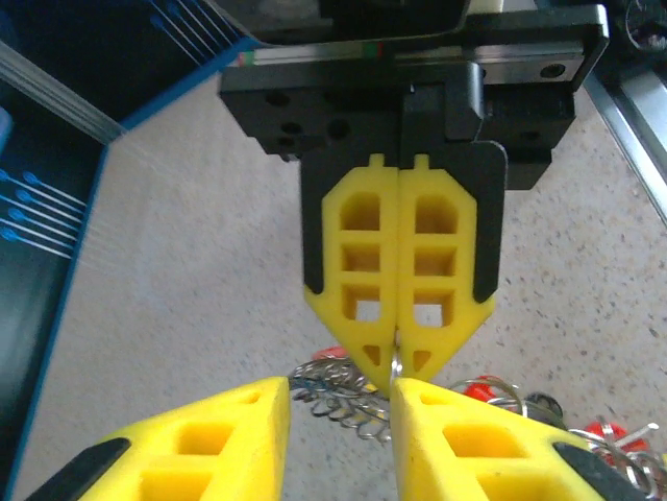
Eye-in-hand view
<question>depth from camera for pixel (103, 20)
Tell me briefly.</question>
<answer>Pixel (103, 20) is at a depth of 639 mm.</answer>
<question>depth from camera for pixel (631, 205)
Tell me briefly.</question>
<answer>Pixel (631, 205) is at a depth of 264 mm.</answer>
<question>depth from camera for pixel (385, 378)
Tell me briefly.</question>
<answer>Pixel (385, 378) is at a depth of 108 mm.</answer>
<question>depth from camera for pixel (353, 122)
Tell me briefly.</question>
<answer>Pixel (353, 122) is at a depth of 108 mm.</answer>
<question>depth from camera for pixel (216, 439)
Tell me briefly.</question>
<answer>Pixel (216, 439) is at a depth of 71 mm.</answer>
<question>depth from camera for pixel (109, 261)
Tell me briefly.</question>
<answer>Pixel (109, 261) is at a depth of 591 mm.</answer>
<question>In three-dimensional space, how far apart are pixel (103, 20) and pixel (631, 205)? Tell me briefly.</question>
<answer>Pixel (103, 20) and pixel (631, 205) are 754 mm apart.</answer>
